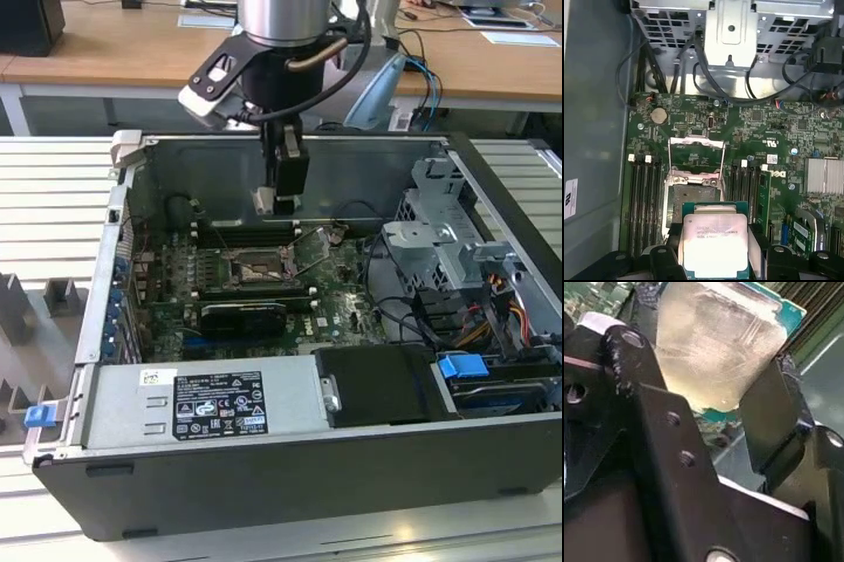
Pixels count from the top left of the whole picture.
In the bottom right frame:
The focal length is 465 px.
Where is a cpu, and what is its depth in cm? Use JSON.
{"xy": [720, 329], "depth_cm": 14.3}
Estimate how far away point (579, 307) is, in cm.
29.1
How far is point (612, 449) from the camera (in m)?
0.09
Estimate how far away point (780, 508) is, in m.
0.09
